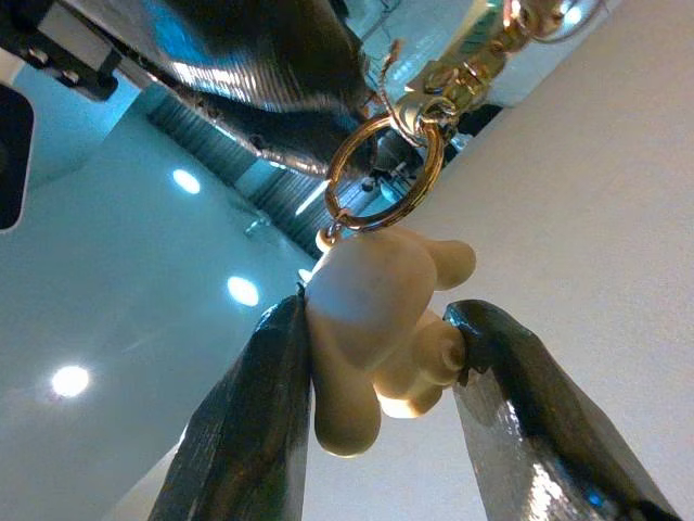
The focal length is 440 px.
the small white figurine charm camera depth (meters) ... 0.083
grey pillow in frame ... nope
